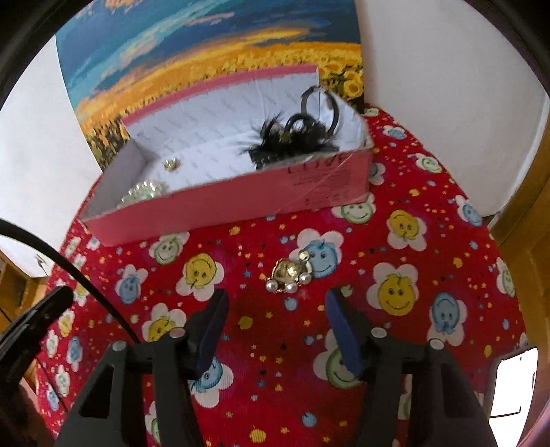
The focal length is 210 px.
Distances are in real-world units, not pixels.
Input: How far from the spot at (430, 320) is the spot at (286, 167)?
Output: 13.4 cm
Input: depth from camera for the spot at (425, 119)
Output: 29.7 cm
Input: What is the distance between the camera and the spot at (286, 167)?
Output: 12.4 cm
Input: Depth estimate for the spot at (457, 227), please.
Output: 13.0 cm
